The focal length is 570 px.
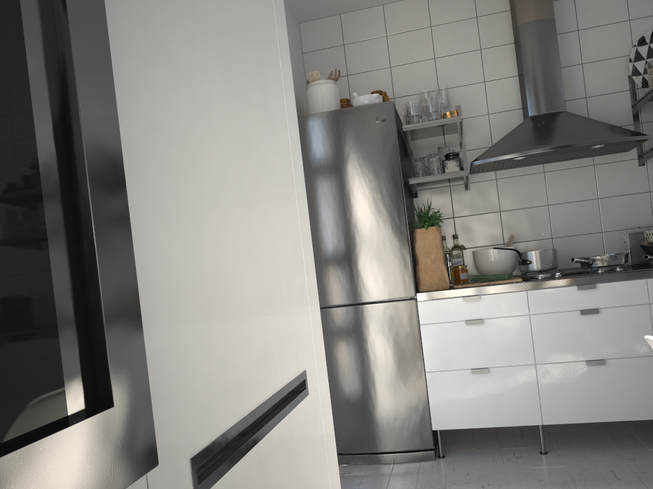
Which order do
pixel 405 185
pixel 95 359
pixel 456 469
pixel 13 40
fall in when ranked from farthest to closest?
pixel 405 185 > pixel 456 469 > pixel 95 359 > pixel 13 40

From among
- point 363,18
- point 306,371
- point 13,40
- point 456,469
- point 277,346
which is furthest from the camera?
point 363,18

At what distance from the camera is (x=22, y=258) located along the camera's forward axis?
15.2 inches

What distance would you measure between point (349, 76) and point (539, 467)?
8.02 feet

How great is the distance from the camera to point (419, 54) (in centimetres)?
341

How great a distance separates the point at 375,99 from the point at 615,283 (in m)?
1.47

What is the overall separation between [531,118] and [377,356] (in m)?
1.54

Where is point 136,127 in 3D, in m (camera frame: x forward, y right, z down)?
(0.55, -0.18, -0.14)

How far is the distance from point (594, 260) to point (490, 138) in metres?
0.99

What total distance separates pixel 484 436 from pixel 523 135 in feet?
5.34

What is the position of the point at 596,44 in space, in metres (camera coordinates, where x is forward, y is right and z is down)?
(3.19, 1.52, -1.26)

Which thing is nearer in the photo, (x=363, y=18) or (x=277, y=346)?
(x=277, y=346)

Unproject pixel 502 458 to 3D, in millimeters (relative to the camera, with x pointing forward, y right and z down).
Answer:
(2725, 850, 928)

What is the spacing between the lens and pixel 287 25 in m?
3.29

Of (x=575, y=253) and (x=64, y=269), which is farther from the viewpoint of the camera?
(x=575, y=253)

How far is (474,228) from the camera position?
3.36 meters

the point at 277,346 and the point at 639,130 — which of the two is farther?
the point at 639,130

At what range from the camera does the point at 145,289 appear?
0.53 metres

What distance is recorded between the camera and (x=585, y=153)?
9.95 feet

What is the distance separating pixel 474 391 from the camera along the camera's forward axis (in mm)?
2745

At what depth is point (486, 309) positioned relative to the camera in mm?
2725

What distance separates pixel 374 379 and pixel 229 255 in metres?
2.20

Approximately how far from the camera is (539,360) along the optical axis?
2.67 metres
